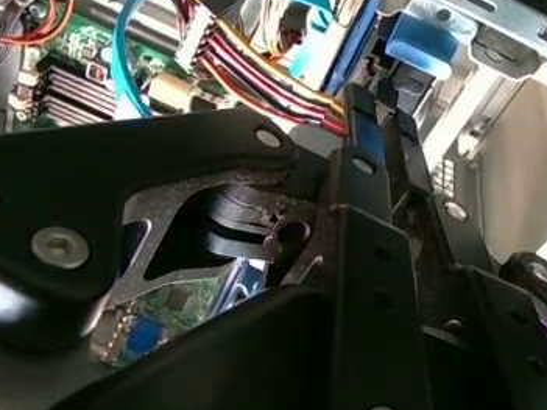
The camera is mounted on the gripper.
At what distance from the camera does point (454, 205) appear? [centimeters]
13
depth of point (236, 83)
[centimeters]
17
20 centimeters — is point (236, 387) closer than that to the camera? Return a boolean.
true
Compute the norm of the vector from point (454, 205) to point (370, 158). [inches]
1
